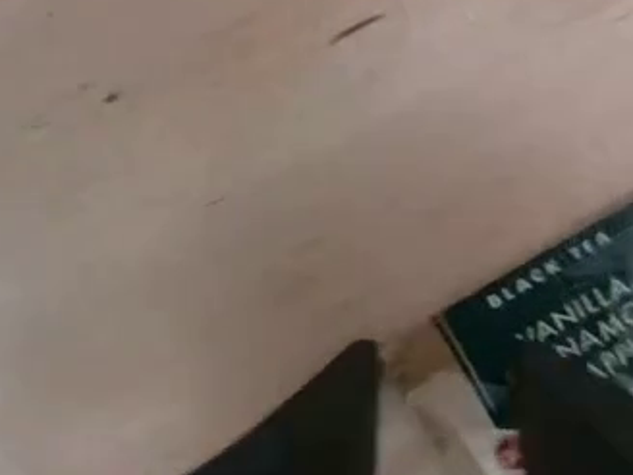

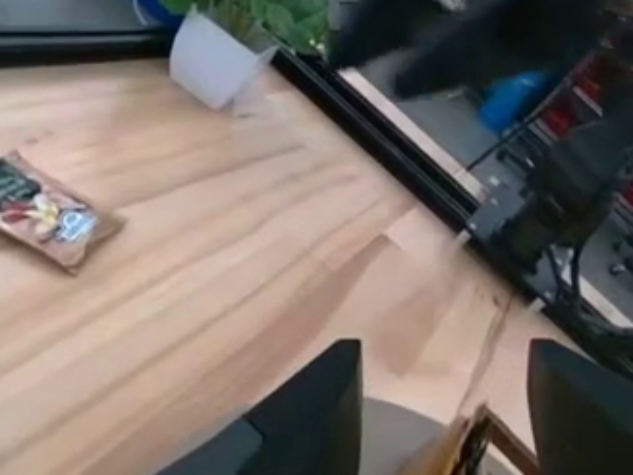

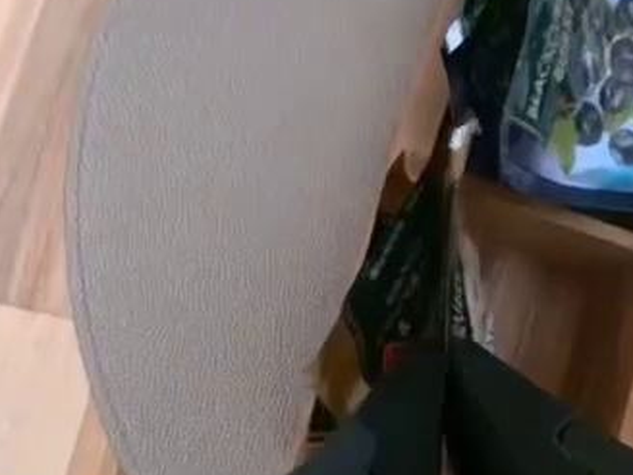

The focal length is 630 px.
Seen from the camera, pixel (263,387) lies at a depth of 18.6 centimeters.
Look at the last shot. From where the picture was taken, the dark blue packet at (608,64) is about 13.9 centimeters away.
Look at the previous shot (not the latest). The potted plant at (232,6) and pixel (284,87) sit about 18.1 centimeters from each other.
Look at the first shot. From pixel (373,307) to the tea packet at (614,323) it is 3.8 centimeters.
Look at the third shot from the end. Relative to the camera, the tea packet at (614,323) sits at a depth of 9.2 centimeters.
